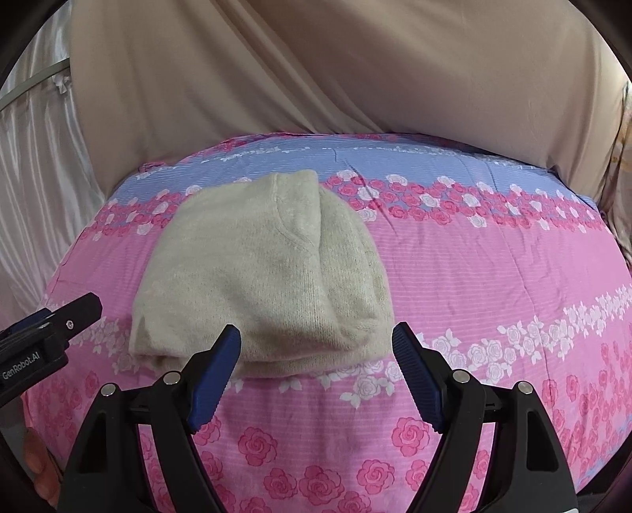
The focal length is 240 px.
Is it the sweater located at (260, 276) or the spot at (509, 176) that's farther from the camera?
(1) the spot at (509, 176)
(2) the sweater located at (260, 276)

1

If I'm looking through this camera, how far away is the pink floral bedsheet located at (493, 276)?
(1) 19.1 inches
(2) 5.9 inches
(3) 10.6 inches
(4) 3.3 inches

3

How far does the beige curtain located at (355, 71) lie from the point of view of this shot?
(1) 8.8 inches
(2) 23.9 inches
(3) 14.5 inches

3

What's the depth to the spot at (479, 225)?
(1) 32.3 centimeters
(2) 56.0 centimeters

1

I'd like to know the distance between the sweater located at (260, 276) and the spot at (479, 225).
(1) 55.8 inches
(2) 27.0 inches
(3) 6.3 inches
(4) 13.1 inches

4

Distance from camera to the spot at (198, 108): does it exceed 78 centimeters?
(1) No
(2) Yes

1

